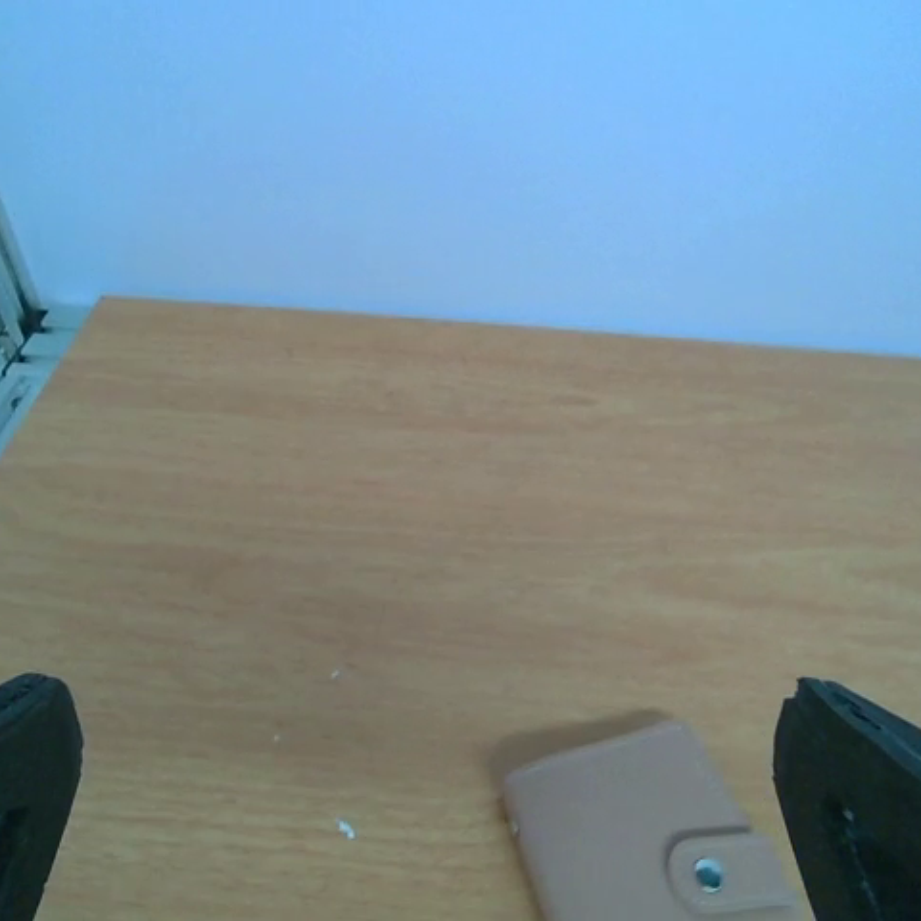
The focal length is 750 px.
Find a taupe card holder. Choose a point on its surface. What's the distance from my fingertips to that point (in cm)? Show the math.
Where the fingertips would meet: pixel (426, 721), depth ≈ 9.5 cm
Taupe card holder: pixel (630, 829), depth ≈ 25.6 cm
Ahead = object depth - fingertip depth = 25.6 - 9.5 = 16.1 cm
Right of the fingertips ≈ 7.1 cm
Down from the fingertips ≈ 9.5 cm
Distance = √(ahead² + right² + down²) = √(16.1² + 7.1² + 9.5²) = 20.0 cm
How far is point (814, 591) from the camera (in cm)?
34.5
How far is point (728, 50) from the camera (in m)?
0.36
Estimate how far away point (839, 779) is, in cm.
8.0
